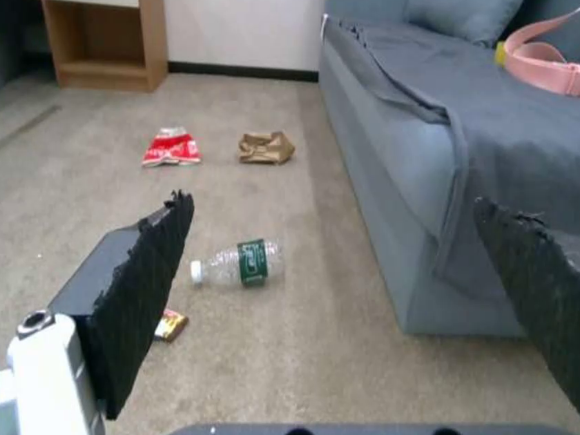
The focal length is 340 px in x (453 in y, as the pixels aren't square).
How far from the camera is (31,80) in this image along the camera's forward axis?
1.56 m

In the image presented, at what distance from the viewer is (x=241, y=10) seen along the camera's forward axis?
1.75 meters

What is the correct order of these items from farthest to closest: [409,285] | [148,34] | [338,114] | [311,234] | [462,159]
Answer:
[148,34] > [338,114] > [311,234] > [409,285] > [462,159]

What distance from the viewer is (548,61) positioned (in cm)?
80.0

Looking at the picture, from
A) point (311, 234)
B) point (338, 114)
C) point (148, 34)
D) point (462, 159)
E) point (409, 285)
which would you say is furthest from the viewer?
point (148, 34)

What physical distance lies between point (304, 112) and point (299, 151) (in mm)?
362

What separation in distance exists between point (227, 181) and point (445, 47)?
716 millimetres

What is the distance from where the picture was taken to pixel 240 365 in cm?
57.0

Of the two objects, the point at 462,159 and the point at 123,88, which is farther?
the point at 123,88

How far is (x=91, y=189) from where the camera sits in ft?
3.05

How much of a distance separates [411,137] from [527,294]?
0.47 m

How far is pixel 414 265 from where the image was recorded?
57.4 centimetres

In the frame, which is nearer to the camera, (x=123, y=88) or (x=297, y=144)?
(x=297, y=144)

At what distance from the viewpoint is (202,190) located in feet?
3.16

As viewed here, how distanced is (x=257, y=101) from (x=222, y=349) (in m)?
1.16

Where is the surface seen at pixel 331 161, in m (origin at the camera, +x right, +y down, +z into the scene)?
(0.146, -0.148, 1.166)

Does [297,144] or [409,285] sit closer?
[409,285]

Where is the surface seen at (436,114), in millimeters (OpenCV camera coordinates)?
(224, -118, 496)

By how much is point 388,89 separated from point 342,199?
14.40 inches

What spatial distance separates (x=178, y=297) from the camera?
0.67 metres

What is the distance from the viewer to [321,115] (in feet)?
4.93

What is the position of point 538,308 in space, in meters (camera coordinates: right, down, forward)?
(0.070, 0.019, 0.091)

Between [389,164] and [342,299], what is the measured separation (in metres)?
0.23
